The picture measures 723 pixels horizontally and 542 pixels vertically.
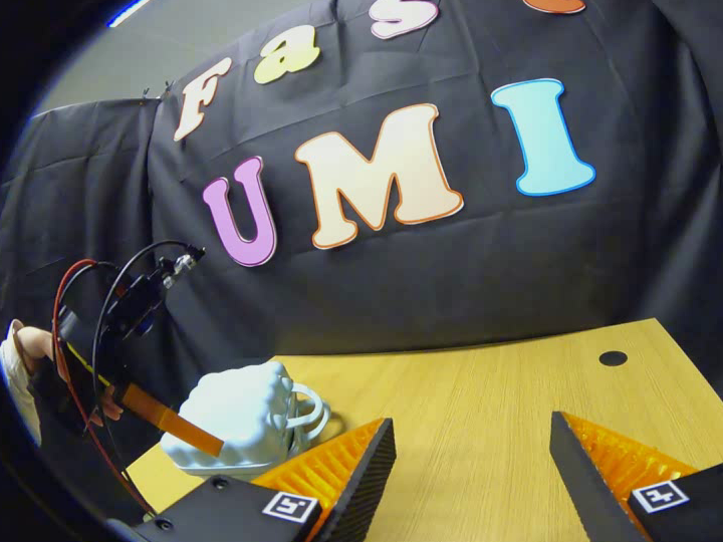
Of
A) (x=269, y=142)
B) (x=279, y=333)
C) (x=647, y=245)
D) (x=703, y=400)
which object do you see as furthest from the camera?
(x=279, y=333)

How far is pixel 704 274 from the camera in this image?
0.402 m

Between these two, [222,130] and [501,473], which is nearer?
[501,473]

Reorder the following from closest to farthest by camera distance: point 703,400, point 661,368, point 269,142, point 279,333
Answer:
point 703,400 → point 661,368 → point 269,142 → point 279,333

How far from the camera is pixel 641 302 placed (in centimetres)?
49.6

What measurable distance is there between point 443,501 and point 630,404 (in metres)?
0.324

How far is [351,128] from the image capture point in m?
0.708

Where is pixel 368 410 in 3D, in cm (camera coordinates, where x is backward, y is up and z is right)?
(-57.0, -30.0, -0.4)

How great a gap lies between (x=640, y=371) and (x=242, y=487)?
23.37 inches

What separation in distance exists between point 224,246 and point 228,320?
0.907 feet

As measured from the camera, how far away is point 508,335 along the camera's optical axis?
24.99 inches

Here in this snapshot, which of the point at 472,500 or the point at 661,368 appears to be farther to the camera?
the point at 661,368

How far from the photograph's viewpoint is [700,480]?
0.030m

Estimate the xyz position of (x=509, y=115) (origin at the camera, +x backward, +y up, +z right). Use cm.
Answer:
(-55.3, 38.3, 28.1)

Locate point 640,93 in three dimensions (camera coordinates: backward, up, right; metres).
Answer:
(-0.398, 0.476, 0.549)

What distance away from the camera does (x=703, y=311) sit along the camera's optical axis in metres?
0.413

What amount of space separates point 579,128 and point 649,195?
0.724 feet

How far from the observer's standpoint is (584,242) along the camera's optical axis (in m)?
0.525

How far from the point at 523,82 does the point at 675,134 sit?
372 millimetres

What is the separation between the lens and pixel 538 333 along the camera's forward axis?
60.6 centimetres

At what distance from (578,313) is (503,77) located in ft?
2.079

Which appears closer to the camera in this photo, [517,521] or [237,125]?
[517,521]

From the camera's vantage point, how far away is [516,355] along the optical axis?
0.575 m
